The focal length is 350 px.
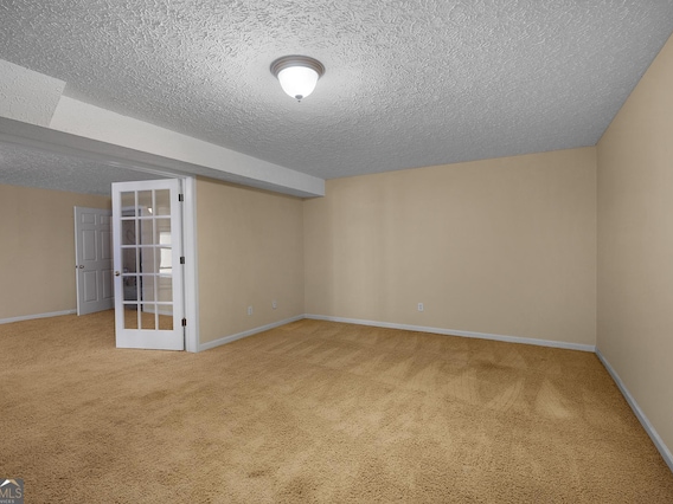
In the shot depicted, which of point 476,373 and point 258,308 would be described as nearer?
point 476,373

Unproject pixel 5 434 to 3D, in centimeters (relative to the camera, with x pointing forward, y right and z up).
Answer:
(229, -225, -124)

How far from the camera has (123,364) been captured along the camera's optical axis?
12.1 ft

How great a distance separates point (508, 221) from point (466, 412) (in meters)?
2.80

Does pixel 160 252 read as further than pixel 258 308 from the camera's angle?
No

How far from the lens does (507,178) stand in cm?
455

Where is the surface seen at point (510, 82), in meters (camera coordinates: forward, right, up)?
(2.45, 1.21, 1.19)

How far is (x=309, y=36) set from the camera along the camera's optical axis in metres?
1.86

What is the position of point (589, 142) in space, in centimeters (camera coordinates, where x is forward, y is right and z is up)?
(394, 282, 122)

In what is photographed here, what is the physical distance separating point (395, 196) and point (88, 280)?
6086 mm

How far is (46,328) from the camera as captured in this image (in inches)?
212

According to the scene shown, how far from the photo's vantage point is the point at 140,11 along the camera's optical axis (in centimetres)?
162

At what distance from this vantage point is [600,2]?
1.67 meters

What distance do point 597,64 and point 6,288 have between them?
8280mm

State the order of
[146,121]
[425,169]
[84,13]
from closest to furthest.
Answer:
[84,13] < [146,121] < [425,169]

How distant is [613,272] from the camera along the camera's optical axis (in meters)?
3.31

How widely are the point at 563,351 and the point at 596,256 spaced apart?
1.17 meters

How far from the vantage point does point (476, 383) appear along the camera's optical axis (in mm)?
3208

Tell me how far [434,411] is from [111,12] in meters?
3.16

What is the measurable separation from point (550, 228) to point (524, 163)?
0.88m

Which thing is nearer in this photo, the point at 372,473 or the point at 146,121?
the point at 372,473

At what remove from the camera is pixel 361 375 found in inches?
134

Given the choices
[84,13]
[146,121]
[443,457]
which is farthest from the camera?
[146,121]
